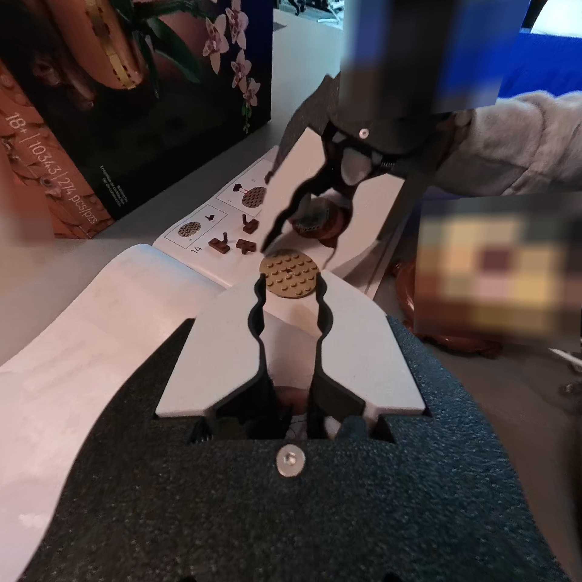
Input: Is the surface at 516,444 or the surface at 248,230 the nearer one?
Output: the surface at 516,444
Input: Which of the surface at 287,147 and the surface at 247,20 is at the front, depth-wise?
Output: the surface at 287,147
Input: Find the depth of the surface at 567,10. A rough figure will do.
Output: 140 in
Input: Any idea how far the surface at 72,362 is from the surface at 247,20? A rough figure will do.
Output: 12 in
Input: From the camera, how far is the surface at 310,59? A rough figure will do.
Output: 18 in
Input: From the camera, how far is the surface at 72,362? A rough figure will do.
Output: 6 in
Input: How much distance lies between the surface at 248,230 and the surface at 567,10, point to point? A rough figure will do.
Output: 262 in
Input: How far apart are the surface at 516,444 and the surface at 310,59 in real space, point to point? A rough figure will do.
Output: 24 in
